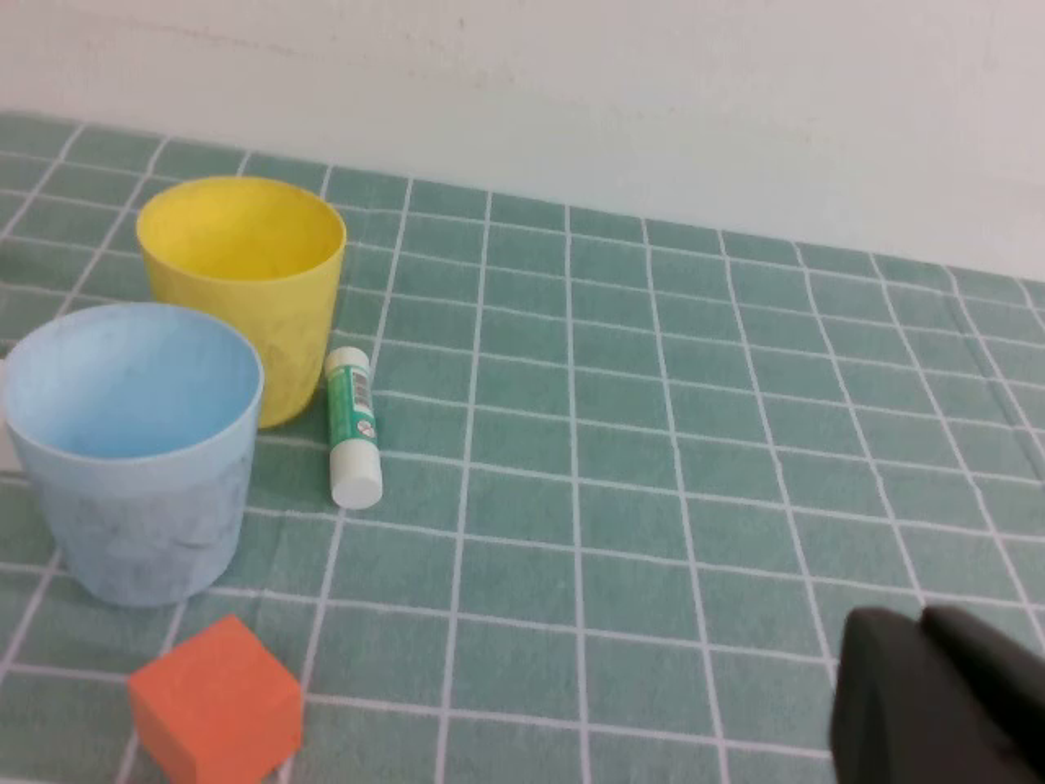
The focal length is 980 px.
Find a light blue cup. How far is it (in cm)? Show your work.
Position in the image: (133, 400)
Opposite edges: (102, 598), (144, 304)
Apparent size = sqrt((144 - 102)^2 + (598 - 304)^2) = 297 px
Physical size ≈ 10.4 cm
Distance from the camera = focal length * physical size / apparent size = 980 * 10.4 / 297 = 34.3 cm
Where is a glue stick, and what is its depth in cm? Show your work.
Position in the image: (356, 485)
Opposite edges: (329, 429), (375, 426)
Apparent size = sqrt((375 - 329)^2 + (429 - 426)^2) = 46 px
Physical size ≈ 1.9 cm
Distance from the camera = focal length * physical size / apparent size = 980 * 1.9 / 46 = 40.5 cm
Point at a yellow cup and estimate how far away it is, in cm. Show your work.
Position in the image: (245, 252)
Opposite edges: (187, 182), (324, 350)
Apparent size = sqrt((324 - 187)^2 + (350 - 182)^2) = 217 px
Physical size ≈ 8.8 cm
Distance from the camera = focal length * physical size / apparent size = 980 * 8.8 / 217 = 39.7 cm
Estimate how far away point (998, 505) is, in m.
0.482
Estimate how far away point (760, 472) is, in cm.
46.9
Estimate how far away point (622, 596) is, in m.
0.396
